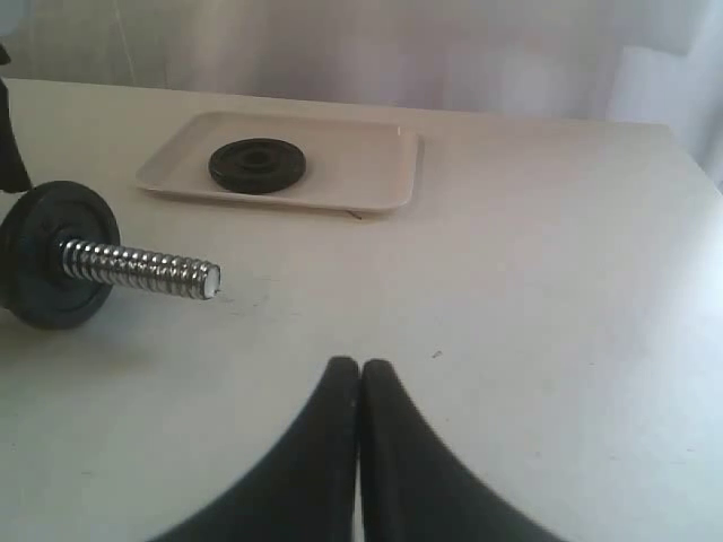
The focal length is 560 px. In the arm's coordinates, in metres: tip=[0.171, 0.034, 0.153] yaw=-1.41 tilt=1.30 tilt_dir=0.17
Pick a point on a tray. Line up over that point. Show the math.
Tray: at (351, 169)
Going straight down, the gripper lands: below the image
Gap right in the image: about -0.008 m
Gap up in the image: about 0.413 m
Image right, in the arm's axes = (cos(yaw), sin(yaw)) = (cos(-1.41), sin(-1.41)) = (0.160, -0.987)
Image up, in the arm's axes = (-sin(yaw), cos(yaw)) = (0.987, 0.160)
Move = gap right * image right + gap up * image up = -0.008 * (0.160, -0.987) + 0.413 * (0.987, 0.160) = (0.406, 0.074) m
Target = tip + move = (0.171, 0.034) + (0.406, 0.074) = (0.577, 0.108) m
Distance to move = sqrt(0.406^2 + 0.074^2) = 0.413 m
Lined up to begin with (within 0.02 m)? 0.413 >= 0.02, so no
